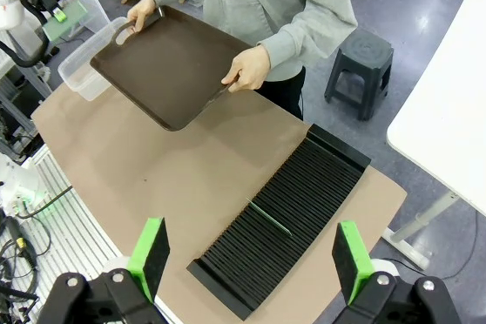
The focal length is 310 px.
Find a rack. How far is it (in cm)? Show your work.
Position in the image: (300, 192)
Edges: (255, 195), (311, 244)
Apparent size = sqrt((311 - 255)^2 + (244 - 195)^2) = 74 px
Actual size: about 17.7 cm
Depth = focal length * actual size / apparent size = 310 * 17.7 / 74 = 74.1 cm
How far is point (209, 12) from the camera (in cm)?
83.3
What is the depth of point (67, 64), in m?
1.005
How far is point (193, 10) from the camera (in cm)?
253.3
